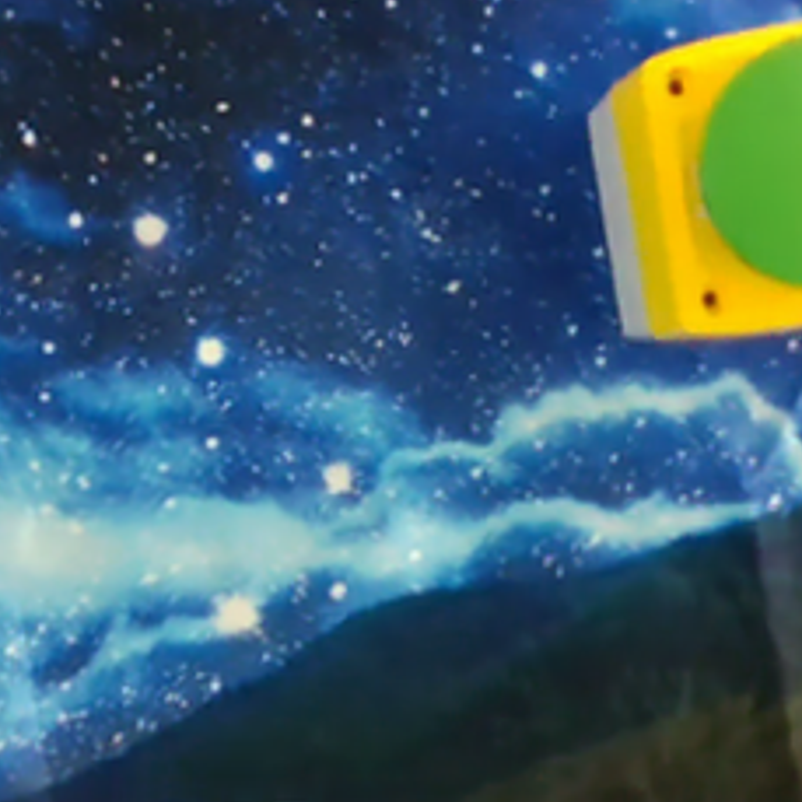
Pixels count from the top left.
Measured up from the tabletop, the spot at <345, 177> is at 0 millimeters.
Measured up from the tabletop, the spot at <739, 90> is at 80 millimeters.
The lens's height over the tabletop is 456 millimeters.
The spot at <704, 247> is 65 millimeters above the tabletop.
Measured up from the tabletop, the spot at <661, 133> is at 63 millimeters.
